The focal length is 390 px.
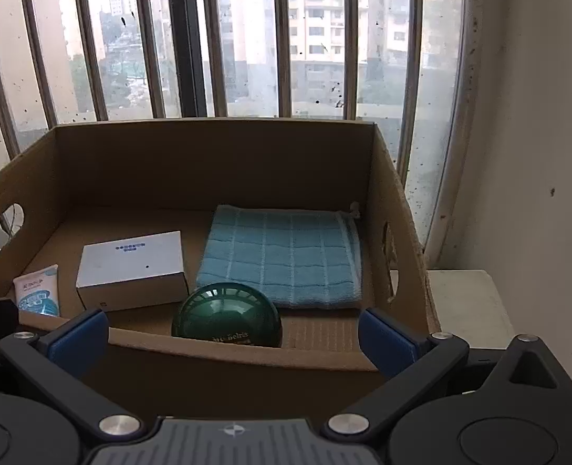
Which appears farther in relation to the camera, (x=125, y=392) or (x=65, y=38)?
(x=65, y=38)

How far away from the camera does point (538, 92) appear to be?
56.4 centimetres

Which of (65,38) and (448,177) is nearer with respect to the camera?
(65,38)

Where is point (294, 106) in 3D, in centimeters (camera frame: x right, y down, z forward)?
(1.8, -22.6, 68.4)

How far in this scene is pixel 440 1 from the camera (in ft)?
1.914

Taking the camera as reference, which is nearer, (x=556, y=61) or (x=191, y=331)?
(x=191, y=331)

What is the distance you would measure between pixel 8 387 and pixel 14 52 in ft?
2.588

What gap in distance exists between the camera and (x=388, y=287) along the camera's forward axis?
298 millimetres

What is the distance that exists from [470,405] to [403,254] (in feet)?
0.644

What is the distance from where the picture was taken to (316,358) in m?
0.163

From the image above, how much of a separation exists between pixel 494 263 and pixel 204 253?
0.662 m

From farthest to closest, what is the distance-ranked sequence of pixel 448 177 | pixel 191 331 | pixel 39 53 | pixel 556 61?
pixel 448 177 → pixel 39 53 → pixel 556 61 → pixel 191 331

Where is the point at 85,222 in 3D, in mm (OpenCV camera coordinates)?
(-232, -11, 417)

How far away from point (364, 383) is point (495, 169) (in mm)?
742

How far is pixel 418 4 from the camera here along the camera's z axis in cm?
55.6

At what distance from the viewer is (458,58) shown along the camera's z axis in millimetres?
636

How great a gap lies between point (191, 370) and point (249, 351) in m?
0.029

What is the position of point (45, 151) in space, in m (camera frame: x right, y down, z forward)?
(-0.268, -0.091, 0.375)

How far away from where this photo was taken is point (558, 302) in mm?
544

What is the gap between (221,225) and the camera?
1.311 feet

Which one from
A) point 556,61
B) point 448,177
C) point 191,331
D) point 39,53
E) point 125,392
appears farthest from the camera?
point 448,177

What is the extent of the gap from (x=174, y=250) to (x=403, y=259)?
19.1 centimetres

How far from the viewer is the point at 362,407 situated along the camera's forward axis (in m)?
0.065
